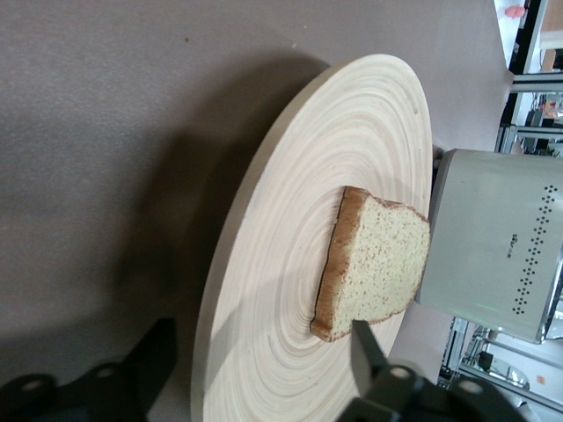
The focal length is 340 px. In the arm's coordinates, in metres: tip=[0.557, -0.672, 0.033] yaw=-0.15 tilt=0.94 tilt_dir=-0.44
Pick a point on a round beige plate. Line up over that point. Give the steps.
Round beige plate: pixel (354, 129)
Going straight down, the gripper lands at: (242, 333)
Gap right in the picture ~ 0.112 m
Gap up in the picture ~ 0.093 m
Picture right, in the arm's axes = (cos(yaw), sin(yaw)) = (cos(-0.15), sin(-0.15)) = (0.989, -0.149)
Picture up, in the arm's axes = (-sin(yaw), cos(yaw)) = (0.149, 0.989)
Move = gap right * picture right + gap up * picture up = 0.112 * (0.989, -0.149) + 0.093 * (0.149, 0.989) = (0.125, 0.075) m
Target = tip + move = (0.557, -0.672) + (0.125, 0.075) = (0.682, -0.597) m
Distance to move = sqrt(0.125**2 + 0.075**2) = 0.146 m
Lined up before the move (within 0.02 m)? 0.146 >= 0.02, so no
